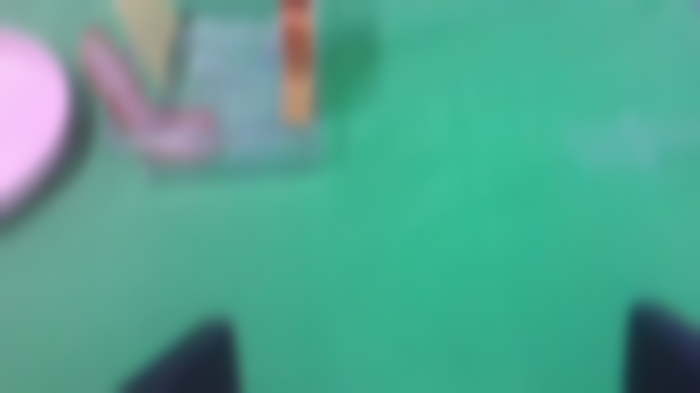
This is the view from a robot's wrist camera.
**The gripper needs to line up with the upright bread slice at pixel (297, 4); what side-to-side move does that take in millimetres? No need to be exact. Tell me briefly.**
Something like 70 mm to the left.

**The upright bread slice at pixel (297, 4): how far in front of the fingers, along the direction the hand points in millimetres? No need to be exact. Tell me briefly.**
320 mm forward.

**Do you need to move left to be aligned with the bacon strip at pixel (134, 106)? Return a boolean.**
True

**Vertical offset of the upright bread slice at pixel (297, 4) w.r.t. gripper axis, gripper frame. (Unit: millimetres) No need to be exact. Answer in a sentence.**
You need 32 mm up.

